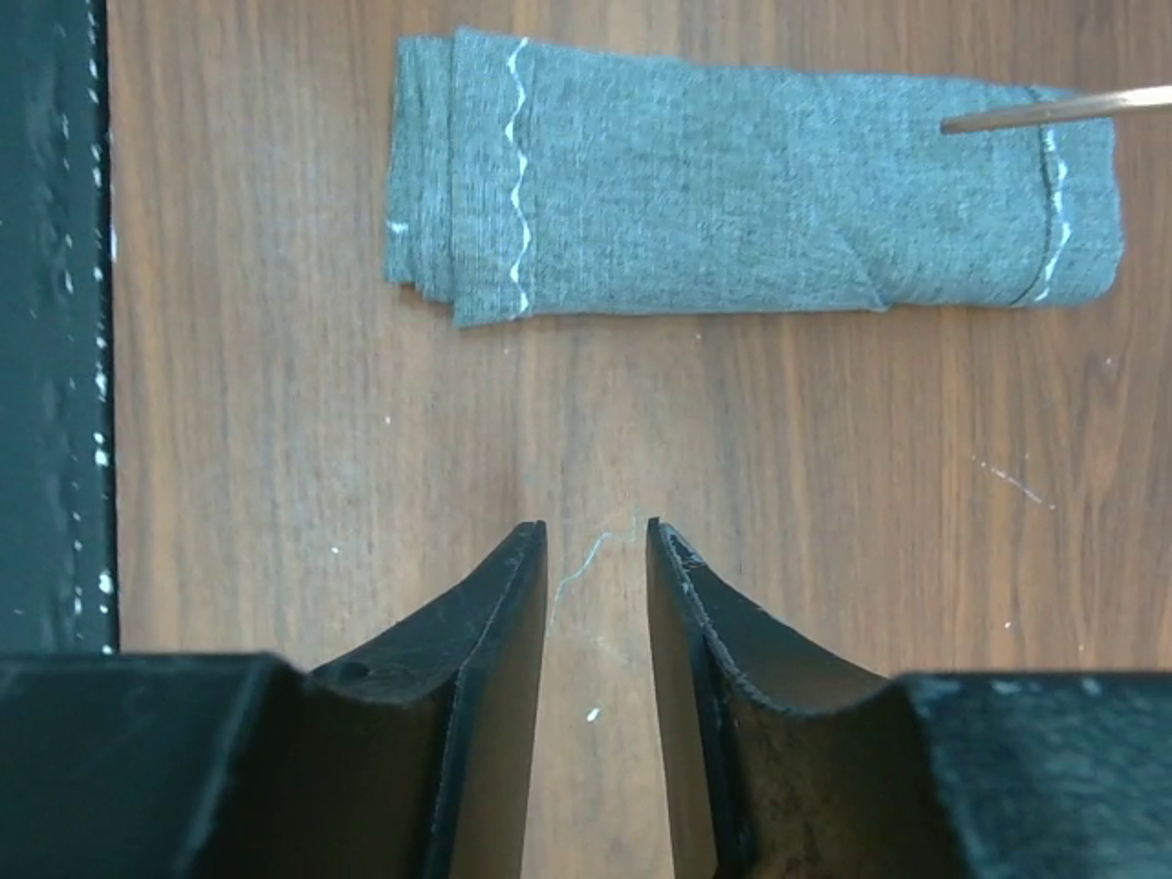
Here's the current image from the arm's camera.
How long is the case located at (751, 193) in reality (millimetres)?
It's about 252mm long.
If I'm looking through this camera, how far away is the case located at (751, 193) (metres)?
Roughly 0.241m from the viewpoint.
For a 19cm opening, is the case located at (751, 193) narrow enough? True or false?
true
